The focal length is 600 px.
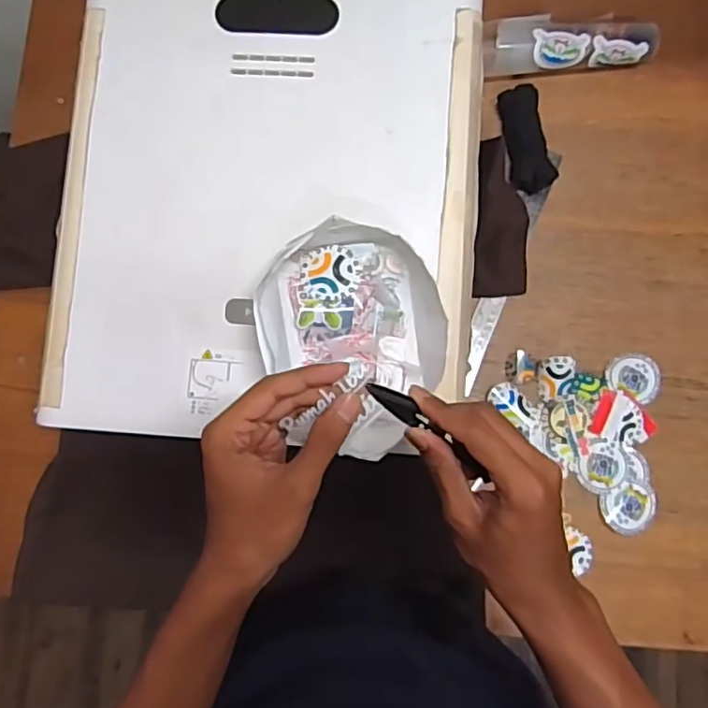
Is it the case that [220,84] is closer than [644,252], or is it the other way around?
[220,84]

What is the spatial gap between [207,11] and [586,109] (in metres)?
0.47

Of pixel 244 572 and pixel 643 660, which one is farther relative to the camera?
pixel 643 660

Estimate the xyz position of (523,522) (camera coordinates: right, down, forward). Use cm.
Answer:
(9.8, 9.8, 36.3)

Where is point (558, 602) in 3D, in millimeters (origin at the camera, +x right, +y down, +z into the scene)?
(124, 151, 381)

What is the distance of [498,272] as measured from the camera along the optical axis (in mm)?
724

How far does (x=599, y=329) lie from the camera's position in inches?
28.83

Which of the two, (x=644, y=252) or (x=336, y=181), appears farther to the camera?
(x=644, y=252)

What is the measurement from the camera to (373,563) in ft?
2.37

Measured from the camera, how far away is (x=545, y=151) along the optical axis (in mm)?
728

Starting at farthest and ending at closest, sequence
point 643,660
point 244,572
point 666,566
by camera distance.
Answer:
point 643,660
point 666,566
point 244,572

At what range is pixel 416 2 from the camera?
579mm

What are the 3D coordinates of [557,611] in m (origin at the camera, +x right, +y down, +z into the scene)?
(0.123, 0.156, 0.381)

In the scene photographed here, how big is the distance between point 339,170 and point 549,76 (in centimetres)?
34.4

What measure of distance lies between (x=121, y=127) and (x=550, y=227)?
502 mm

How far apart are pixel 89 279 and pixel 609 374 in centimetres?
58.6

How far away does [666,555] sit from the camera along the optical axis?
703 mm

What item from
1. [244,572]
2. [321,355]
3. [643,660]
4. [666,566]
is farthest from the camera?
[643,660]

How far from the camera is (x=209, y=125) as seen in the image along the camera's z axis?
576mm

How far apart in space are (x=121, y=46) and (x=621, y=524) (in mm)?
744

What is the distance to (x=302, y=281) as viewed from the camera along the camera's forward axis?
0.55 metres

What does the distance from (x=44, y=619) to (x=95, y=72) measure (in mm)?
1325

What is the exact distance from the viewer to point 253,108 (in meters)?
0.58
